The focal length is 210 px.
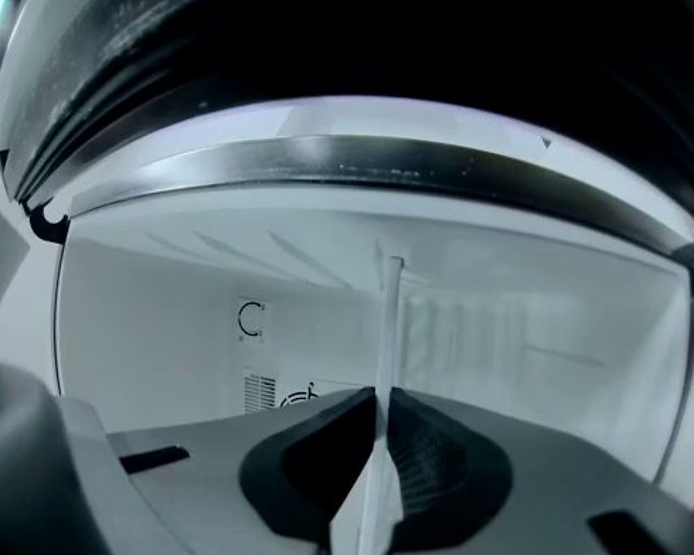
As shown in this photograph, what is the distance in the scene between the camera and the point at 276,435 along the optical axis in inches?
2.45

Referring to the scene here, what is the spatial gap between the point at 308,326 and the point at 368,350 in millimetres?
84

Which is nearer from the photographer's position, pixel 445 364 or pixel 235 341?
pixel 445 364

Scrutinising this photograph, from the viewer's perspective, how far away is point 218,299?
0.28m

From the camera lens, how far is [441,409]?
74 millimetres

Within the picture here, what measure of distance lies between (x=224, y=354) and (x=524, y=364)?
0.38m

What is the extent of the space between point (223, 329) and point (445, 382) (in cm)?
30.6

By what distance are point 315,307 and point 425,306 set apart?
0.14m

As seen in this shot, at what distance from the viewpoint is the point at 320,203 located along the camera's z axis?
0.08m

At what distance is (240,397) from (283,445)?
0.28m

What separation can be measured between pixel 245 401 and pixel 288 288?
0.18m

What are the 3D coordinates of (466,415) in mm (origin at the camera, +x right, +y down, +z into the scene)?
(46, 55, 67)

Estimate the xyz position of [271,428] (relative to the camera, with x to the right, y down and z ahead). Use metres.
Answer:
(-0.029, 0.054, 0.067)

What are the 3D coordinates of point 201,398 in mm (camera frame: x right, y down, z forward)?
(-195, 154, 235)

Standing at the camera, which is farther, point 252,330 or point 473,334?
point 252,330

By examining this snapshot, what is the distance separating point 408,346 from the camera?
0.25 meters

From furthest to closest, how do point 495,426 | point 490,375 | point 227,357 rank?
point 227,357 → point 490,375 → point 495,426

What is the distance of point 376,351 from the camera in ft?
0.84

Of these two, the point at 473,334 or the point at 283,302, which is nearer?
the point at 473,334

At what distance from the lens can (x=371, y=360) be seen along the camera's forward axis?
10.08 inches

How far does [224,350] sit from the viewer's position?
0.912ft

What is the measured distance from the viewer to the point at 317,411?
0.260 feet

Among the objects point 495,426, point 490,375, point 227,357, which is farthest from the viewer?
point 227,357
